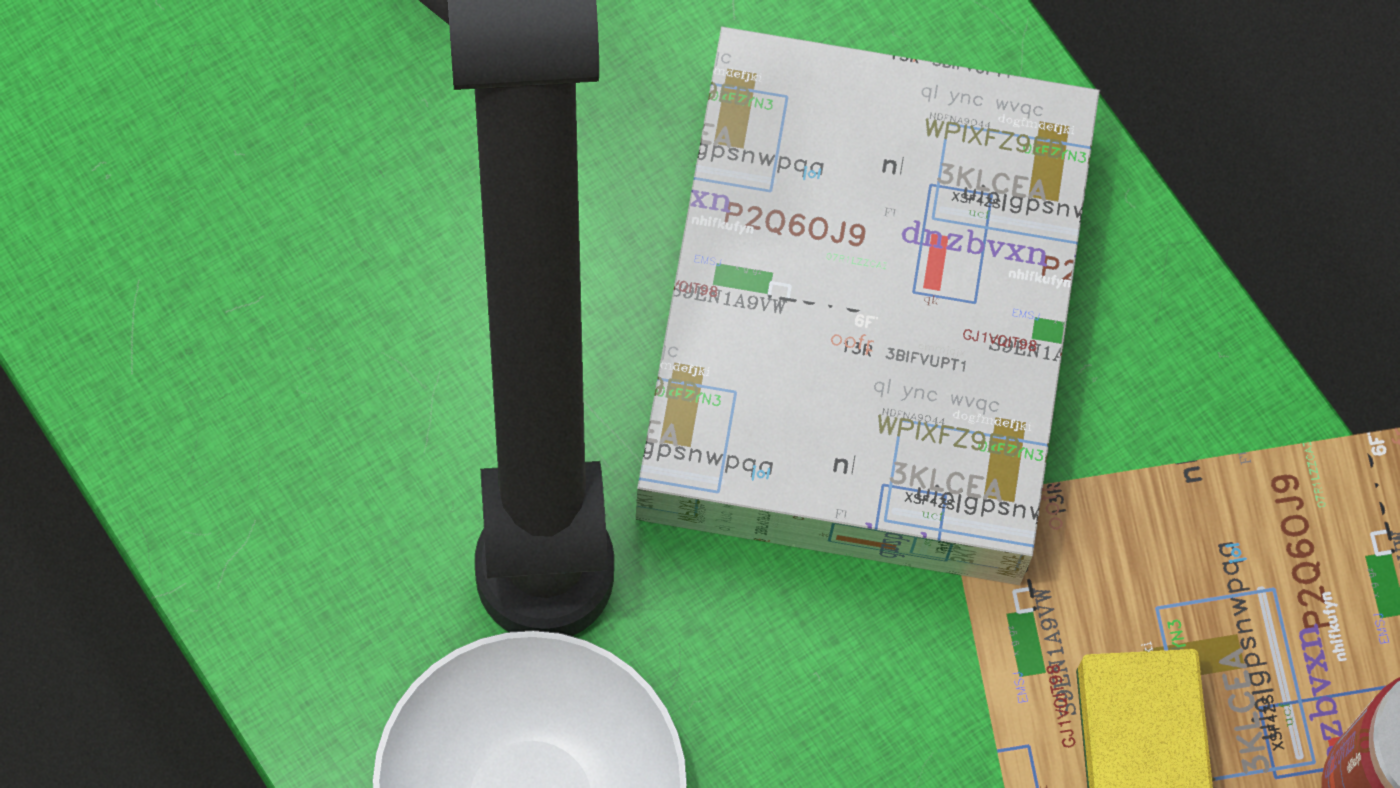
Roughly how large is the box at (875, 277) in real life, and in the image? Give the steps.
Actual span ~ 27.1 cm
Edges: (829, 552), (913, 59)
Apparent span = sqrt((913 - 829)**2 + (552 - 59)**2) = 500 px
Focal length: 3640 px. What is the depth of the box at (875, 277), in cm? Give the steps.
Distance from the camera = focal length * actual span / apparent span = 3640 * 27.1 / 500 = 197.3 cm
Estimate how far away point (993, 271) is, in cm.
191.7
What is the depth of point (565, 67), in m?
1.483
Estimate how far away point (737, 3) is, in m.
2.024
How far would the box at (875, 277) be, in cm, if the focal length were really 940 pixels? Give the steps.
Distance from the camera = focal length * actual span / apparent span = 940 * 27.1 / 500 = 50.9 cm
